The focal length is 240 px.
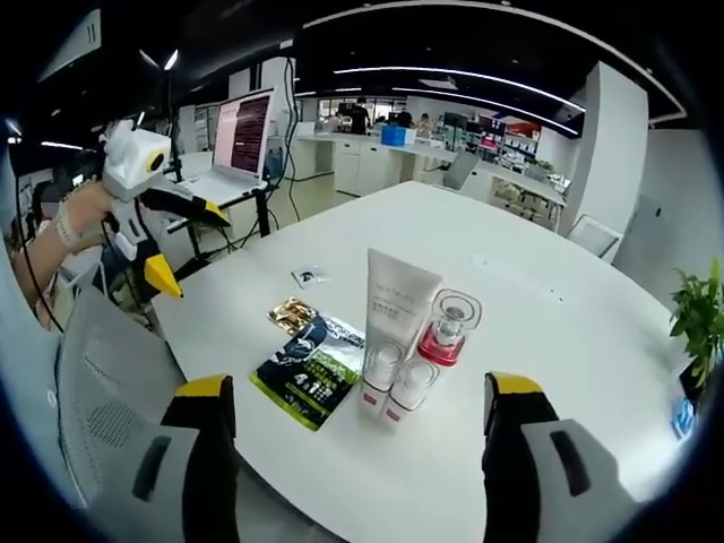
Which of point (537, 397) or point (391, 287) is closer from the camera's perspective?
point (537, 397)

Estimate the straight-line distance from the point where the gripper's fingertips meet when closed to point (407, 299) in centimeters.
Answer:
6.4

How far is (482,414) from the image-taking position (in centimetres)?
23.2

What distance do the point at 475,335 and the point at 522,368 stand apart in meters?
0.10

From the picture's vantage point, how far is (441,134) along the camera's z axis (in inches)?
175.56

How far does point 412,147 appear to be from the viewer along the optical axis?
2548 mm

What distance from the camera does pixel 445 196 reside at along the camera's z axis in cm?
95.1

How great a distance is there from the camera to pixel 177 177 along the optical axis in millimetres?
985

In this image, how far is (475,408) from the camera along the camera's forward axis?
240mm

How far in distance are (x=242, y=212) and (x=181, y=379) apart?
1930 millimetres

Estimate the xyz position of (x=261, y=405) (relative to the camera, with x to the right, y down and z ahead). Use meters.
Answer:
(-0.117, 0.160, 0.235)

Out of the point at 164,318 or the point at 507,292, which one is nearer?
the point at 164,318

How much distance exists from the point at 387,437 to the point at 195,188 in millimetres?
694

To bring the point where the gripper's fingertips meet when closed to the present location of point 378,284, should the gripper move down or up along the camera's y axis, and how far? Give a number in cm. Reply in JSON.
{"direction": "up", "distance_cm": 4.5}

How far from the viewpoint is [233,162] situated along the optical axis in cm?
53.4

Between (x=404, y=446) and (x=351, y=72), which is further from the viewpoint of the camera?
(x=351, y=72)

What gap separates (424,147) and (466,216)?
2.48 m

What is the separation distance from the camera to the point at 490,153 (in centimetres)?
372.9

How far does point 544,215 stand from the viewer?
2706 mm

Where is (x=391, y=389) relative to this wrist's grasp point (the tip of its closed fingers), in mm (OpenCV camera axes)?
(16, 45, 55)

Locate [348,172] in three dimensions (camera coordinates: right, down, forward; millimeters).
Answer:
(-137, -1268, 2878)

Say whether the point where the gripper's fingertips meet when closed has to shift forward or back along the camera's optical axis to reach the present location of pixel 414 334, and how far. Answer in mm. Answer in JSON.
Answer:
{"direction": "forward", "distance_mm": 56}

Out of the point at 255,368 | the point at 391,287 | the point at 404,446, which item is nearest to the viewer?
the point at 391,287

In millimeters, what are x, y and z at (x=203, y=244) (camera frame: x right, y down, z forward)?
(-1358, -229, 1741)

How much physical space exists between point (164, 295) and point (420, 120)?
5996 mm

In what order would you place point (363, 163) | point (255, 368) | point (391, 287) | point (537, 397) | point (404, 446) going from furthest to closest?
point (363, 163) > point (255, 368) > point (404, 446) > point (391, 287) > point (537, 397)

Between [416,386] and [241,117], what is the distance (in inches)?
26.63
